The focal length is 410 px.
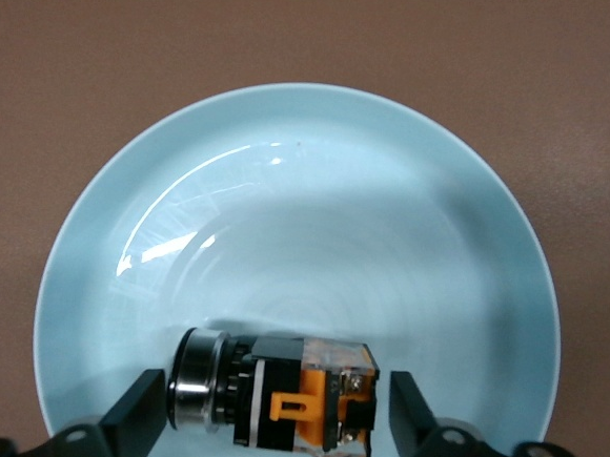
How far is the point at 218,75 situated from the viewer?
0.165m

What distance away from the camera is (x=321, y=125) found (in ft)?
0.501

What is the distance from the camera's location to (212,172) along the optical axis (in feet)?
0.514

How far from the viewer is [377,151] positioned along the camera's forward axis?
154mm

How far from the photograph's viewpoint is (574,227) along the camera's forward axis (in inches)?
6.39

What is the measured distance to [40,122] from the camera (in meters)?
0.165

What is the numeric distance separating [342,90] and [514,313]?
0.102 metres

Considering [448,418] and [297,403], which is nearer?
[297,403]

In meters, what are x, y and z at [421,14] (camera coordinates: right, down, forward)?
(0.046, -0.086, 0.165)

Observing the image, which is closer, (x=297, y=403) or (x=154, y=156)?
(x=297, y=403)

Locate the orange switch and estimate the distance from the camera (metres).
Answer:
(280, 400), 0.125 metres

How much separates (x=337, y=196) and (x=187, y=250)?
2.42 inches

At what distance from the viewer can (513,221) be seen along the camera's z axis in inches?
5.63

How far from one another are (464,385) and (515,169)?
0.087 meters

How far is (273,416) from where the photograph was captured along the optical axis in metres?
0.124

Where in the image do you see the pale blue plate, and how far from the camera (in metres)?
(280, 174), 0.158 metres

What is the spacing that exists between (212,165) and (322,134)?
0.141 ft

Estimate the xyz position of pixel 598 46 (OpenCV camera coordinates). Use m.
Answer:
(0.117, -0.072, 0.164)

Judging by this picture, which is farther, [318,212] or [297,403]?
[318,212]
